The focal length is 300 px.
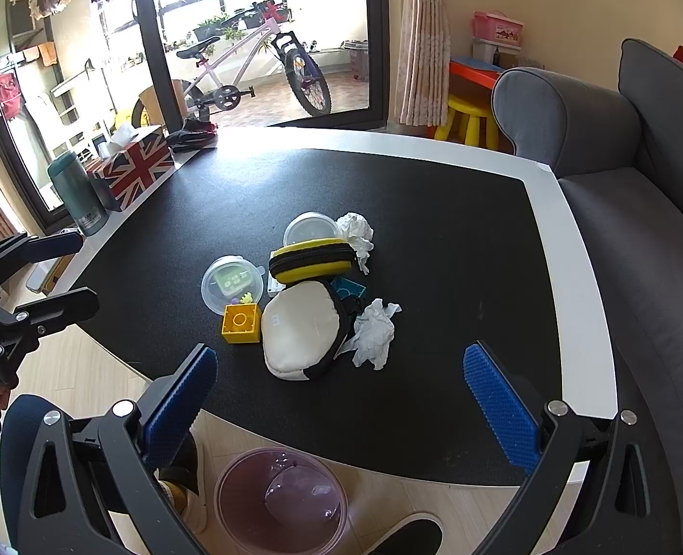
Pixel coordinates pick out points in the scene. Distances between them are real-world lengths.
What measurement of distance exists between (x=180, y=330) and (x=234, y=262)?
9.8 centimetres

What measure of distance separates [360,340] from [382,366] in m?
0.030

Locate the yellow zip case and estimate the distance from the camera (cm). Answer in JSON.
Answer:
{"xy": [312, 259], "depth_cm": 23.9}

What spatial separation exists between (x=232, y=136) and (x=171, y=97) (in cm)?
87.7

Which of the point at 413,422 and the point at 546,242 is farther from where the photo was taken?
the point at 546,242

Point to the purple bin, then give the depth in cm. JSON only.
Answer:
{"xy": [281, 505], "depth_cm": 47.6}

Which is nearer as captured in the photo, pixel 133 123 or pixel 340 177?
pixel 340 177

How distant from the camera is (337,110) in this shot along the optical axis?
1.729 meters

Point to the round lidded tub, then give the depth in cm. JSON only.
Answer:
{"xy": [312, 229], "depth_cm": 29.2}

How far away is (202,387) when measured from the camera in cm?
9.5

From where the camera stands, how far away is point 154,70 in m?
0.892

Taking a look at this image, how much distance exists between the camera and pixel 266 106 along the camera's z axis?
58.60 inches

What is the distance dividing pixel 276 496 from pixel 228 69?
1.868 m

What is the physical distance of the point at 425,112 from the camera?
1.207 m

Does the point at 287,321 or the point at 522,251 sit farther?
the point at 522,251

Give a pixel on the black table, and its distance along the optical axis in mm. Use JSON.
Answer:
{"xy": [459, 239], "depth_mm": 333}

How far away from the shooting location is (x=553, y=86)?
1.204 feet

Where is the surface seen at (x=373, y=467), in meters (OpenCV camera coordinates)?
(0.024, 0.143, 0.190)

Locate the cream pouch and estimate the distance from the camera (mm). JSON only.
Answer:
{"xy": [302, 331], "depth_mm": 238}

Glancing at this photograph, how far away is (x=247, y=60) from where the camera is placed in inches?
50.19

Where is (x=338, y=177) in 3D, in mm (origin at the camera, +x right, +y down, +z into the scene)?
(-4, -151, 431)

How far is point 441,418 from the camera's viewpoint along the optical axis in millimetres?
210
